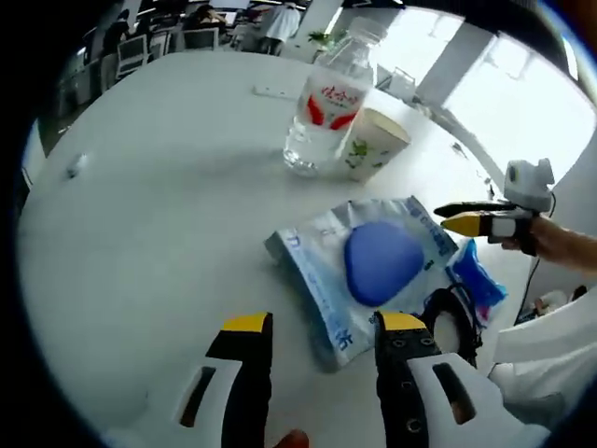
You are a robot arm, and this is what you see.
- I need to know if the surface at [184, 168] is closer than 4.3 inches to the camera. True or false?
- false
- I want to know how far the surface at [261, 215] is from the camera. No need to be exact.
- about 17 centimetres
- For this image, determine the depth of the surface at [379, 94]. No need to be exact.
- about 75 centimetres
